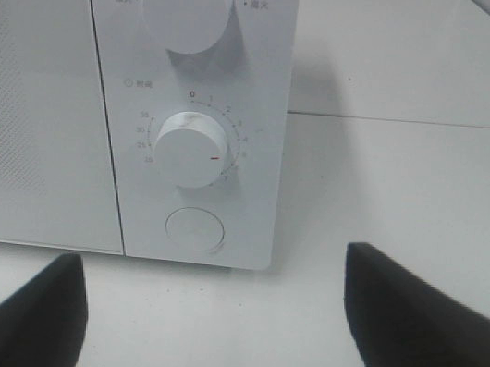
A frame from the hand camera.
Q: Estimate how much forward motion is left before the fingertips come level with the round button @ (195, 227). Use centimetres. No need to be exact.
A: 14 centimetres
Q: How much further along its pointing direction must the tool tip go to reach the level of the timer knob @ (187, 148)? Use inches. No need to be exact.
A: 4 inches
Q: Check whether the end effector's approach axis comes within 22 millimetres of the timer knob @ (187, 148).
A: Yep
